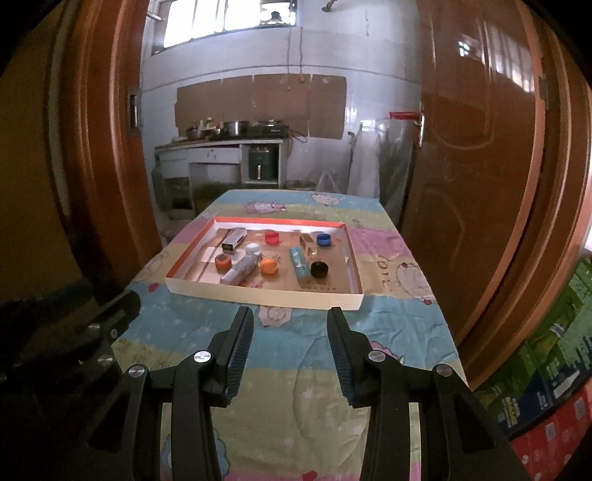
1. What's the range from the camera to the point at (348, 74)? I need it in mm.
1648 mm, roughly.
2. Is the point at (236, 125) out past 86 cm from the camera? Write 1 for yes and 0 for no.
1
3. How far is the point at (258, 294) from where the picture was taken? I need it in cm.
Close to 31.5 cm.
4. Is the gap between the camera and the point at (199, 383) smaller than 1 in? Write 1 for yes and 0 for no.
0
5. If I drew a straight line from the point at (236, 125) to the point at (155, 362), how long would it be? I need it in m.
They're about 1.922 m apart.
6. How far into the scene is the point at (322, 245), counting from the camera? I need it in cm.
Approximately 46.0 cm.
